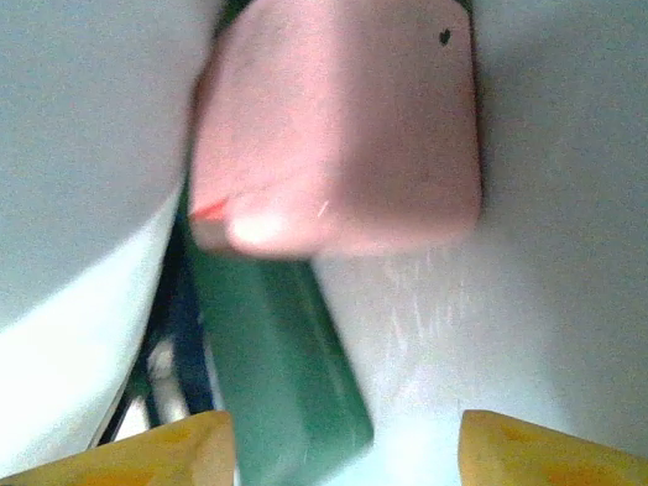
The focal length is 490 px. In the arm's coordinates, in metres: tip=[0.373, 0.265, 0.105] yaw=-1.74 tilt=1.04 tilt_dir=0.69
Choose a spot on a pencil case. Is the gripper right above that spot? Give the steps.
Pencil case: pixel (338, 111)
Where the gripper would land: (497, 408)
Gap right in the image ~ 0.001 m
Gap up in the image ~ 0.064 m
Image right, in the arm's axes = (cos(yaw), sin(yaw)) = (cos(-1.74), sin(-1.74)) = (-0.168, -0.986)
Image up, in the arm's axes = (-sin(yaw), cos(yaw)) = (0.986, -0.168)
Move = gap right * image right + gap up * image up = 0.001 * (-0.168, -0.986) + 0.064 * (0.986, -0.168) = (0.063, -0.012) m
New position = tip + move = (0.373, 0.265) + (0.063, -0.012) = (0.436, 0.253) m
Length of the move = sqrt(0.063**2 + (-0.012)**2) = 0.064 m
Lined up (within 0.02 m)? 0.064 >= 0.02, so no
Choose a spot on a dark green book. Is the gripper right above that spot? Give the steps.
Dark green book: pixel (276, 371)
Where the gripper would land: (497, 408)
Gap right in the image ~ -0.079 m
Gap up in the image ~ 0.005 m
Image right, in the arm's axes = (cos(yaw), sin(yaw)) = (cos(-1.74), sin(-1.74)) = (-0.168, -0.986)
Image up, in the arm's axes = (-sin(yaw), cos(yaw)) = (0.986, -0.168)
Move = gap right * image right + gap up * image up = -0.079 * (-0.168, -0.986) + 0.005 * (0.986, -0.168) = (0.018, 0.077) m
New position = tip + move = (0.373, 0.265) + (0.018, 0.077) = (0.391, 0.342) m
Length of the move = sqrt(0.018**2 + 0.077**2) = 0.079 m
Lined up (within 0.02 m)? 0.079 >= 0.02, so no
